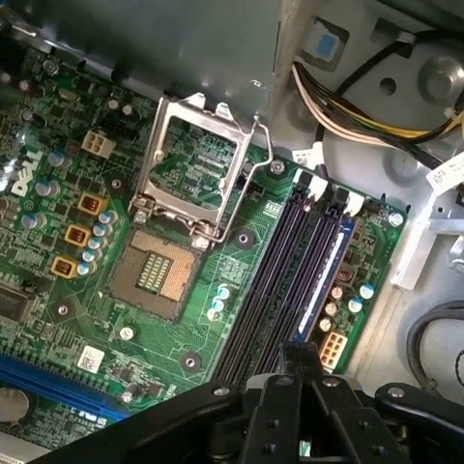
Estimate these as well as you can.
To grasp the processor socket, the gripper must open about 4 cm.
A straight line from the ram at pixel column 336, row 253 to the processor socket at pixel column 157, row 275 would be 10 cm long.
